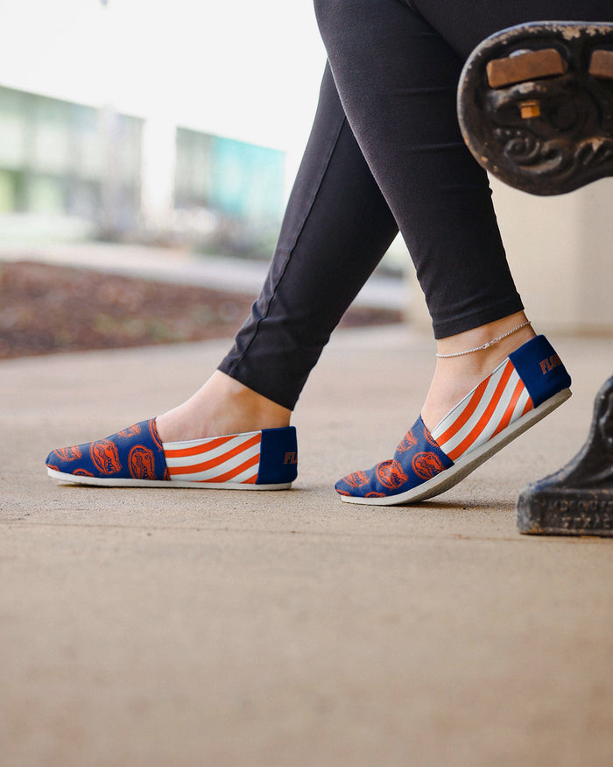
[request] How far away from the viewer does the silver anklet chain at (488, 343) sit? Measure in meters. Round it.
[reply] 1.28 meters or so.
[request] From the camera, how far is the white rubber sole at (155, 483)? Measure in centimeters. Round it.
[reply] 146 centimeters or so.
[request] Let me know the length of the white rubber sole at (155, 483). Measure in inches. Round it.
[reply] It's 10 inches long.
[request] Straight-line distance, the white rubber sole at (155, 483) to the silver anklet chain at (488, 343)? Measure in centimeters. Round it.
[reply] Estimated: 41 centimeters.
